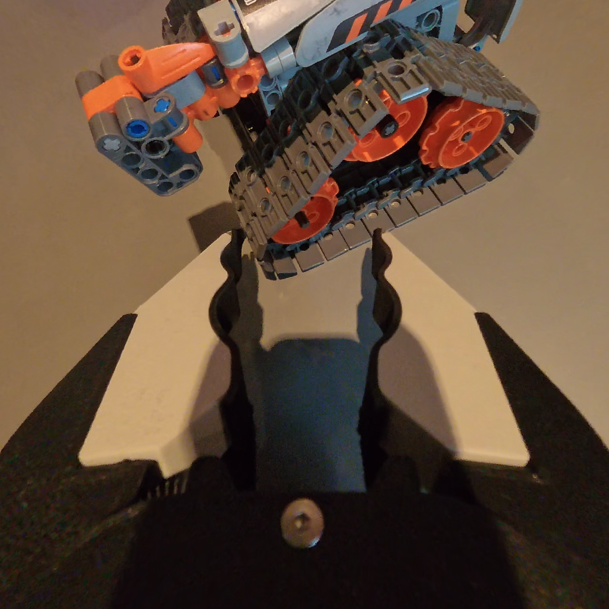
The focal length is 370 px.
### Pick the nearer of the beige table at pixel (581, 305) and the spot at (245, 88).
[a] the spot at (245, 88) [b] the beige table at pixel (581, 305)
a

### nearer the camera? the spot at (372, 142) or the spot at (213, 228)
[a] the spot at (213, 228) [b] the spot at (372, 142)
b

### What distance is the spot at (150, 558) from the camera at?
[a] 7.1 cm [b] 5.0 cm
b

